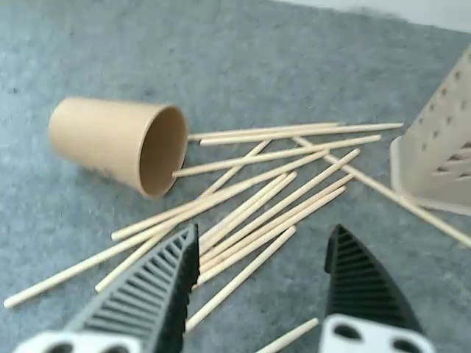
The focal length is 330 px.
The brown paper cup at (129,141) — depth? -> ~20.2 centimeters
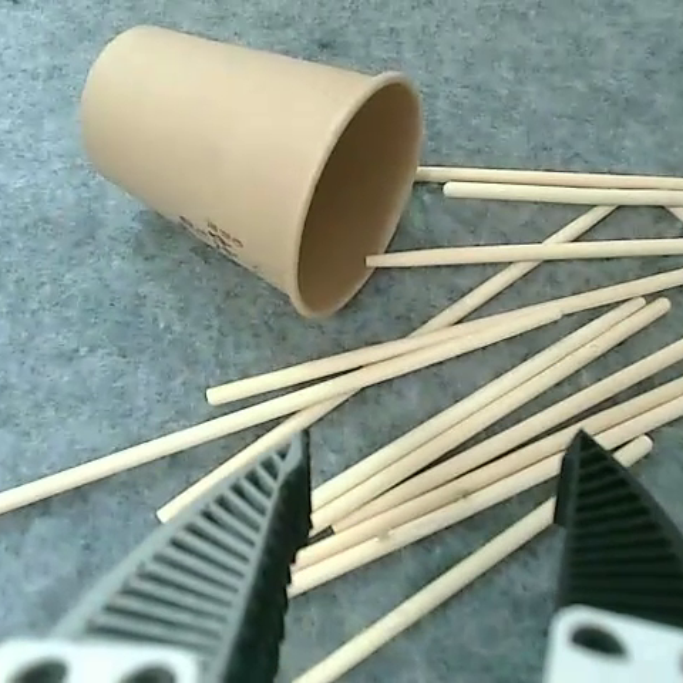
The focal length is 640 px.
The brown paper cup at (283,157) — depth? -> ~14.2 centimeters
